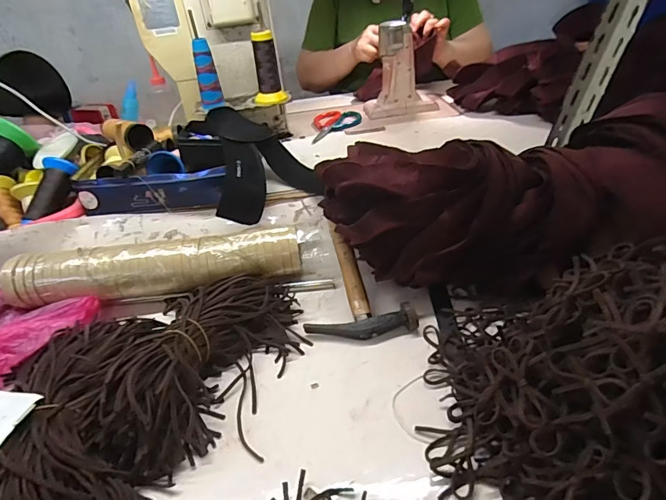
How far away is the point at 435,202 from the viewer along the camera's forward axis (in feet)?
1.616

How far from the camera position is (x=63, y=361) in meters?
0.439

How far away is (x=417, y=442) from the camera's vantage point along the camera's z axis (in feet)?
1.298

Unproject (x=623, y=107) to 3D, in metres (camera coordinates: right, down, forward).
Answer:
(0.391, -0.191, 0.571)

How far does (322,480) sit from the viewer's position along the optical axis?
0.373 m

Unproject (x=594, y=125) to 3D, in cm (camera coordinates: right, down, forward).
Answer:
(34.0, -16.3, 55.3)

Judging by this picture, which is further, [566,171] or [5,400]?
[566,171]

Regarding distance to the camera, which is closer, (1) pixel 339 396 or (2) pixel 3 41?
(1) pixel 339 396

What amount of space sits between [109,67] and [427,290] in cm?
178.4

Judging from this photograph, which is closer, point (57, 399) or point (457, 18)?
point (57, 399)

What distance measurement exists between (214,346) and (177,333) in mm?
46

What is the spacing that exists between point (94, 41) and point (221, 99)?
129.1 centimetres

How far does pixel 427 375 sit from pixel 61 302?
47.0cm

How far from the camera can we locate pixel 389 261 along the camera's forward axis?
1.736 ft

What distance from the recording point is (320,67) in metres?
1.100

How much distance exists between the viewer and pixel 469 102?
0.861 metres

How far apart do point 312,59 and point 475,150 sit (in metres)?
0.741

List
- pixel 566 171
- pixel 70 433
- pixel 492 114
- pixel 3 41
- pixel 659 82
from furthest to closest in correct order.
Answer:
1. pixel 3 41
2. pixel 492 114
3. pixel 659 82
4. pixel 566 171
5. pixel 70 433

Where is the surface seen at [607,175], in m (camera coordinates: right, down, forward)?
(0.322, -0.087, 0.497)

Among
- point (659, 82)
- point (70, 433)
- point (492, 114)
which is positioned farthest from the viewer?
point (492, 114)

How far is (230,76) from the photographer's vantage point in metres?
0.801

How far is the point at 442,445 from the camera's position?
38.8 cm

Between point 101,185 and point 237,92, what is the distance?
1.088 feet
